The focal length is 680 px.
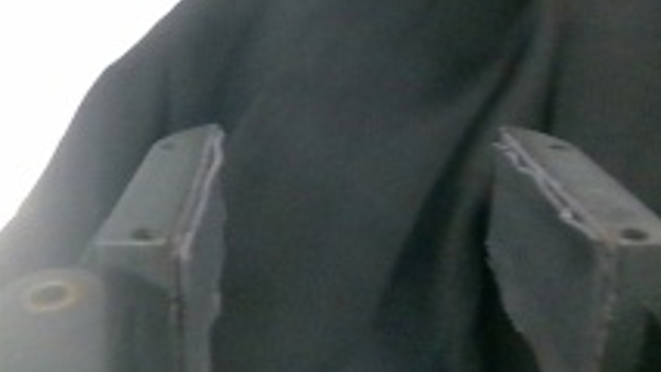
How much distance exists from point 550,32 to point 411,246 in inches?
2.33

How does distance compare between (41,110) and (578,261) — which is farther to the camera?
(41,110)

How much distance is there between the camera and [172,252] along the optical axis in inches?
2.75

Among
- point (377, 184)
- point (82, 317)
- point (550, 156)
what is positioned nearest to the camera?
point (82, 317)

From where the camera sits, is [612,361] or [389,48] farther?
[389,48]

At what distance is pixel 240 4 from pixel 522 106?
0.227 feet

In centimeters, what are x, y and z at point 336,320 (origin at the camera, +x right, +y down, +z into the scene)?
(0.1, 2.1, 10.7)

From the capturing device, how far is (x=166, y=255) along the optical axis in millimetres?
69

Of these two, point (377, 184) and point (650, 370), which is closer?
point (650, 370)

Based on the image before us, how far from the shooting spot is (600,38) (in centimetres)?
14.1

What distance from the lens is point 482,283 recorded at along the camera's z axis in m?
0.112

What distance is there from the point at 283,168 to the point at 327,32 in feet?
0.117

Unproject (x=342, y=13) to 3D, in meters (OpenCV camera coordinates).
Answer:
(0.003, -0.038, 0.146)

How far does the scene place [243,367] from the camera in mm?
102

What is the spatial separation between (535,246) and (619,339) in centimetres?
1.6

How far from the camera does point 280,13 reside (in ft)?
0.515

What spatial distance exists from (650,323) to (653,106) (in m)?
0.071

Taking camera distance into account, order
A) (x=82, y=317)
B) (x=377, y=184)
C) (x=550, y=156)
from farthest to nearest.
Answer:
(x=377, y=184), (x=550, y=156), (x=82, y=317)

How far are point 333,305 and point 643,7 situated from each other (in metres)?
0.098

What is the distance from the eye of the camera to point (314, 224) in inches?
4.68

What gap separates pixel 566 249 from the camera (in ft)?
0.260

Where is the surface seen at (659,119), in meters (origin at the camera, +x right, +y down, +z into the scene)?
(0.061, -0.013, 0.128)

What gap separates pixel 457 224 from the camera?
12.0 cm
